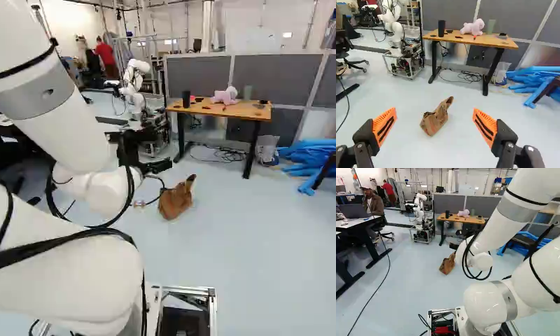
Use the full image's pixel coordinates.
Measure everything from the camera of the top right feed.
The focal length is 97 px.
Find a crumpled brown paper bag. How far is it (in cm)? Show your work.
Location: (436, 119)
Edges: (423, 129), (453, 99)
Span in the image = sqrt((453 - 423)^2 + (129 - 99)^2) = 42 px
True span ≈ 42.1 cm
Depth = focal length * true span / span in the image = 97 * 42.1 / 42 = 97.2 cm
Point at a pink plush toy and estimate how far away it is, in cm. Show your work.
Location: (473, 27)
Edges: (460, 29), (484, 26)
Span in the image = sqrt((484 - 460)^2 + (29 - 26)^2) = 24 px
True span ≈ 29.5 cm
Depth = focal length * true span / span in the image = 97 * 29.5 / 24 = 119.2 cm
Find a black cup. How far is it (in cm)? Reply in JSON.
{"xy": [441, 28], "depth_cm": 106.6}
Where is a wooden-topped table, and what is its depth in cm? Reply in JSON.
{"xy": [463, 38], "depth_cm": 114.6}
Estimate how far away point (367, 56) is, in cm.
246.8
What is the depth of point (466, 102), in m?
1.298
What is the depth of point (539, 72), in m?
1.185
